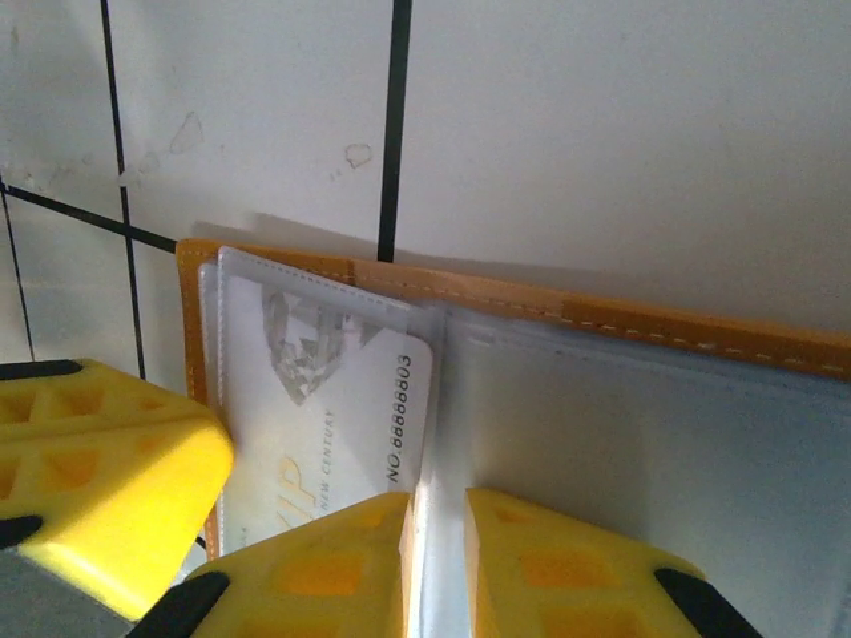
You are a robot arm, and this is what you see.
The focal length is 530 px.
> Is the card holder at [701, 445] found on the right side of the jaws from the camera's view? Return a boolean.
true
